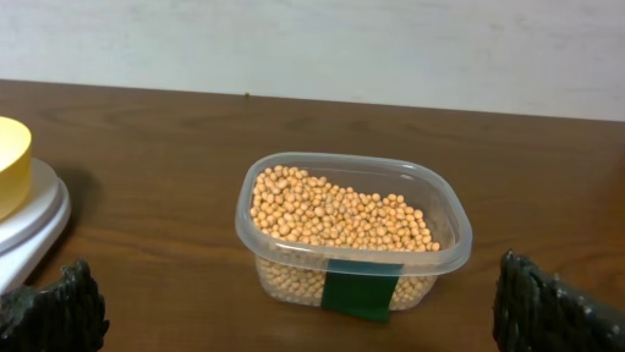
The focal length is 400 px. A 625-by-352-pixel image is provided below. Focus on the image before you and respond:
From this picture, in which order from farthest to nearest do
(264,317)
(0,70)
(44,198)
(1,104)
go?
(0,70) > (1,104) > (44,198) > (264,317)

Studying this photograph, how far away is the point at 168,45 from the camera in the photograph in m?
0.554

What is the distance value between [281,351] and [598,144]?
0.553m

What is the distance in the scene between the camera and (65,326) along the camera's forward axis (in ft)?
0.266

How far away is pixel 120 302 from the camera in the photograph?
277mm

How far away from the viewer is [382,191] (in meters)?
0.332

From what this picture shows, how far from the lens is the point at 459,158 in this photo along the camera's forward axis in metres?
0.505

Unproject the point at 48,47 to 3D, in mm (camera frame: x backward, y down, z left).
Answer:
(-544, -187, 384)

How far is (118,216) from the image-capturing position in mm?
350

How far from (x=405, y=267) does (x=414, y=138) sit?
1.053 ft

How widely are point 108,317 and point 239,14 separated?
1.384 feet

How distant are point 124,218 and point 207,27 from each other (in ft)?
1.036

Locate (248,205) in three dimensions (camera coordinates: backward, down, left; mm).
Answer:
(-269, 20, 43)

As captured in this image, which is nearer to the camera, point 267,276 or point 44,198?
point 267,276

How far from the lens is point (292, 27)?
1.807ft

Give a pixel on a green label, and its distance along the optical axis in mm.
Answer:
[360, 285], 265 mm

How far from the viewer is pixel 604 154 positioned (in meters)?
0.556

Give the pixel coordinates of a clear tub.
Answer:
(352,236)

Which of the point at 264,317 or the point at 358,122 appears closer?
the point at 264,317
